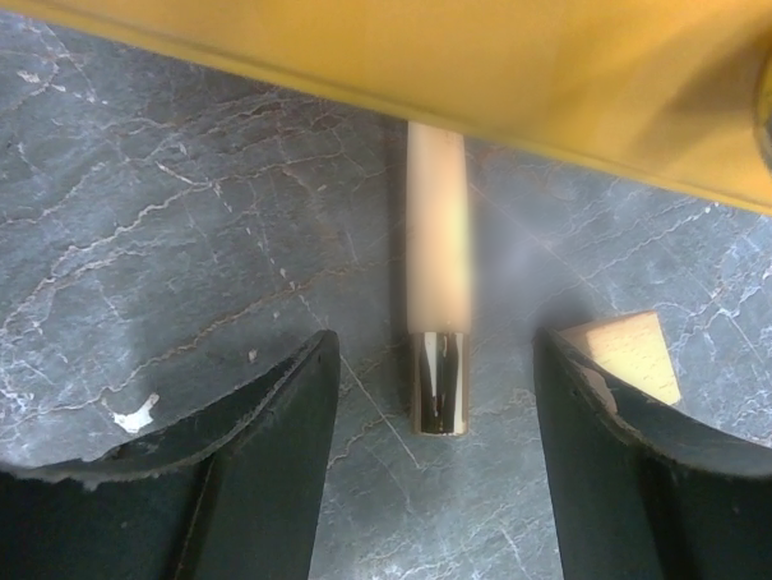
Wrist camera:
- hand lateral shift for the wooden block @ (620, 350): 56 mm to the right
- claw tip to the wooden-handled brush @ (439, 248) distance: 28 mm
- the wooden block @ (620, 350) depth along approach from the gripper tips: 7 mm
